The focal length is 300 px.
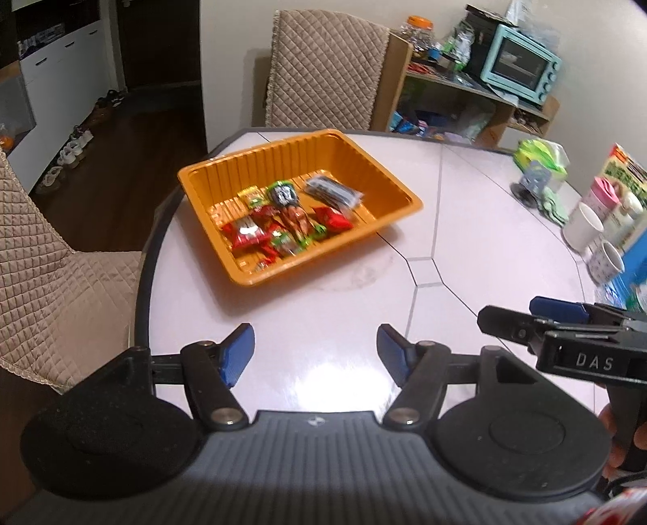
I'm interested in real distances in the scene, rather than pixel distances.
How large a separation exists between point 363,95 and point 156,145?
55.72 inches

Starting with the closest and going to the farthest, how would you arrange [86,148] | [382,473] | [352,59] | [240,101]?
[382,473] → [352,59] → [240,101] → [86,148]

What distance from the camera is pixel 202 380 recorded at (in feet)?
0.24

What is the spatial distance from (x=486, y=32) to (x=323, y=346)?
1.37 m

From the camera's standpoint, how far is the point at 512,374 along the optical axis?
0.08 m

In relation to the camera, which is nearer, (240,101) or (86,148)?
(240,101)

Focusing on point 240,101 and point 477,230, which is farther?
point 240,101

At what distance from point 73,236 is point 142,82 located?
1966 millimetres

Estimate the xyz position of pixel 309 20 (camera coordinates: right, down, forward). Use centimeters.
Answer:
(-4.6, -87.0, 83.2)

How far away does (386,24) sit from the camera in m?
1.01

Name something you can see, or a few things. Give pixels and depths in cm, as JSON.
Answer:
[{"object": "orange tray", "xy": [399, 212], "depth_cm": 38.1}]

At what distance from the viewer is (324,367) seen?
315mm

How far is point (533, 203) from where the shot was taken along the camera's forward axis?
1.943ft

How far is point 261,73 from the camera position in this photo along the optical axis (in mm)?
1173

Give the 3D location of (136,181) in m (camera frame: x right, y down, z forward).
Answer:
(-1.081, -0.465, 1.466)

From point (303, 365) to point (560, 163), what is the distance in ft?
2.61

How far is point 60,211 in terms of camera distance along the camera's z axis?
1268mm

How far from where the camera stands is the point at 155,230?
1.279 feet
